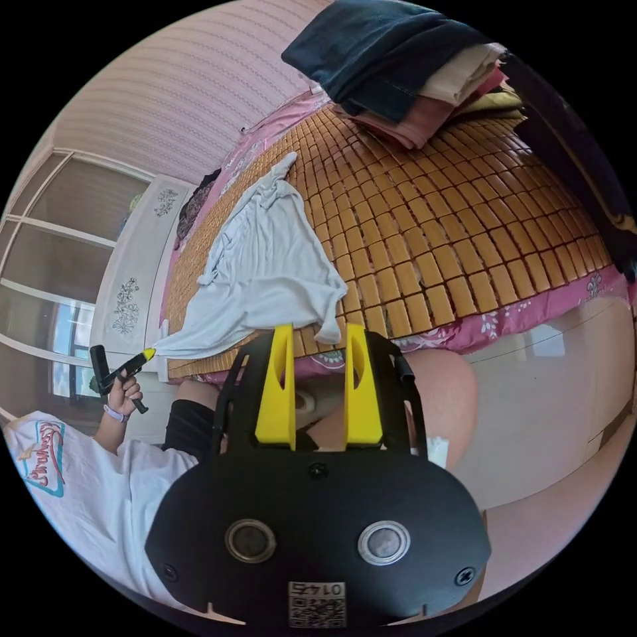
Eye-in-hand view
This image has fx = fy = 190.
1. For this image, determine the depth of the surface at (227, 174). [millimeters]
~837 millimeters.
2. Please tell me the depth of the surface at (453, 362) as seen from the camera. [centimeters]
~15.9 centimeters.
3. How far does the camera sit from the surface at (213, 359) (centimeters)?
~41.9 centimeters.
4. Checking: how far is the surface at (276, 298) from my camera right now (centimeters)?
~29.7 centimeters.
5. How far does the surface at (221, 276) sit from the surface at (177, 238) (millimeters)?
~1383 millimeters.
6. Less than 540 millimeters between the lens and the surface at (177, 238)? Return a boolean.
False
